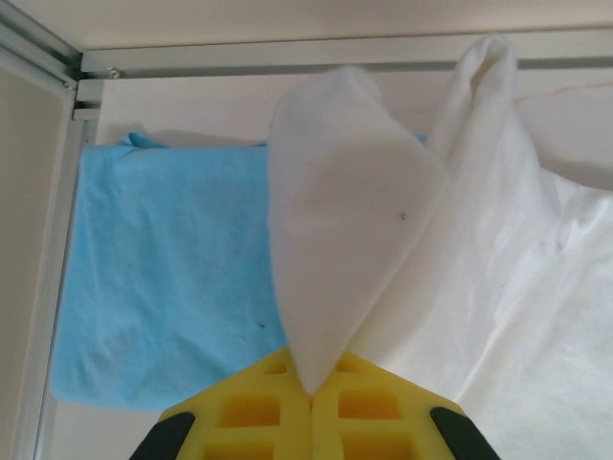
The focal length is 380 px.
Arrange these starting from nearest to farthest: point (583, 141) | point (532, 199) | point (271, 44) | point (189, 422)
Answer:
point (189, 422) < point (532, 199) < point (583, 141) < point (271, 44)

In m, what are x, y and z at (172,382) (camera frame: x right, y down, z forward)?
(-0.098, 0.112, 0.274)

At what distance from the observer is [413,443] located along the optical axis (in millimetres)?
57

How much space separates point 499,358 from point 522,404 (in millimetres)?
33

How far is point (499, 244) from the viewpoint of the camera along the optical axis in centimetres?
21.5

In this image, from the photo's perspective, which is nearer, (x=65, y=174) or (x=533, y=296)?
(x=533, y=296)

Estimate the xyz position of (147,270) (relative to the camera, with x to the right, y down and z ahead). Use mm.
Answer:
(-123, 32, 289)

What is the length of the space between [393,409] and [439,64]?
26.9 centimetres

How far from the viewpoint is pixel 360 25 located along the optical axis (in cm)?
28.1

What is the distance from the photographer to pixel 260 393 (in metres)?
0.07

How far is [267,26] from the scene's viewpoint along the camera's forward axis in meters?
0.30

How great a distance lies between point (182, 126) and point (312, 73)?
0.12 meters

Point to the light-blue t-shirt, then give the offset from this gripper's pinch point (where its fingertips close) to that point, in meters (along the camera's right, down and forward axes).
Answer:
(163, 278), offset (-0.111, 0.002, 0.192)

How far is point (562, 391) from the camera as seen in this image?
0.753 ft

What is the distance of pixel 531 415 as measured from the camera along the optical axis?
0.756 ft

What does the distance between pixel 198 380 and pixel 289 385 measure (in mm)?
225

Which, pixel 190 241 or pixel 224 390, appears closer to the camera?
pixel 224 390

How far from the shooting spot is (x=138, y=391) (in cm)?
27.9
